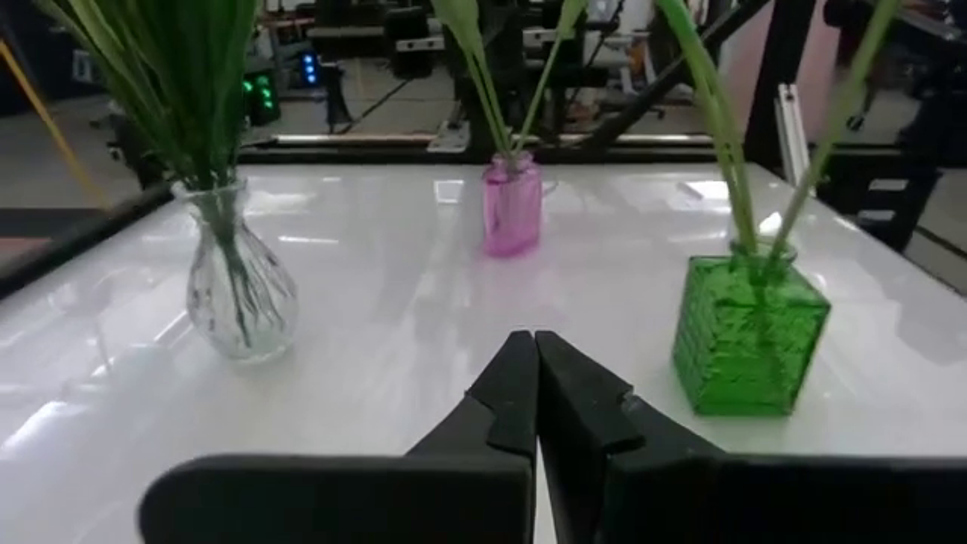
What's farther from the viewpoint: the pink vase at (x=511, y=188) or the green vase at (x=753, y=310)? pink vase
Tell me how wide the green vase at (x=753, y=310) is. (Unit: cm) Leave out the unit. 7.1
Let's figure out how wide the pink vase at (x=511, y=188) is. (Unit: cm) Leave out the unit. 5.0
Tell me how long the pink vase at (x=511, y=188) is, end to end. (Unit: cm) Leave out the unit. 7.4
